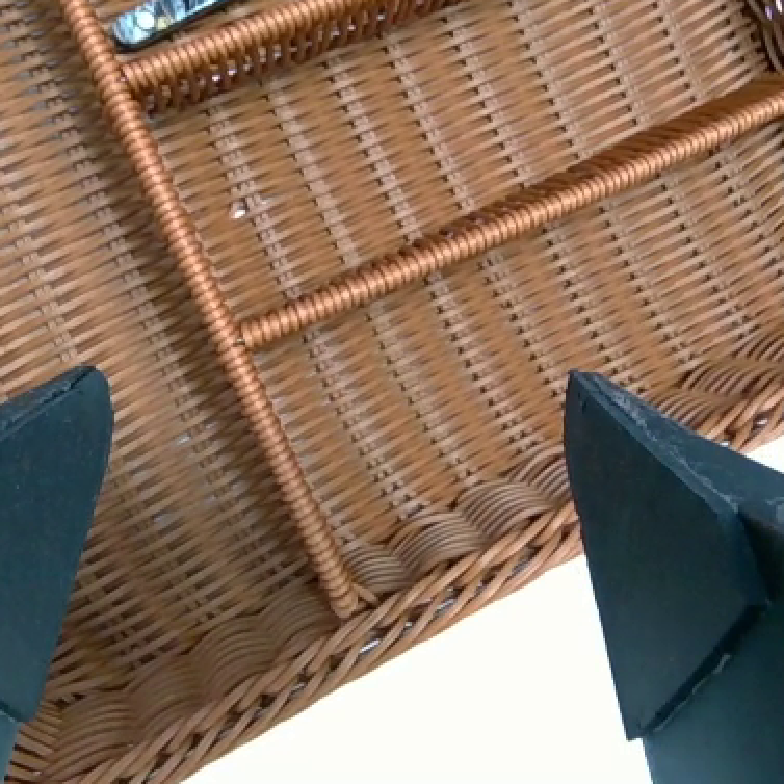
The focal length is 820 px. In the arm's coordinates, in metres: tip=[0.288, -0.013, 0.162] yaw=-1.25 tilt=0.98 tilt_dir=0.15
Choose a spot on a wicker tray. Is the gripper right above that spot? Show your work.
Wicker tray: at (616, 123)
Spot straight below the gripper: (268, 377)
Gap right in the picture ~ 0.143 m
Gap up in the picture ~ 0.099 m
Picture right, in the arm's axes = (cos(yaw), sin(yaw)) = (cos(-1.25), sin(-1.25)) = (0.315, -0.949)
Picture up, in the arm's axes = (-sin(yaw), cos(yaw)) = (0.949, 0.315)
Move = gap right * picture right + gap up * picture up = 0.143 * (0.315, -0.949) + 0.099 * (0.949, 0.315) = (0.139, -0.105) m
Target = tip + move = (0.288, -0.013) + (0.139, -0.105) = (0.427, -0.118) m
Length of the move = sqrt(0.139**2 + (-0.105)**2) = 0.174 m
Lined up (within 0.02 m)? 0.174 >= 0.02, so no
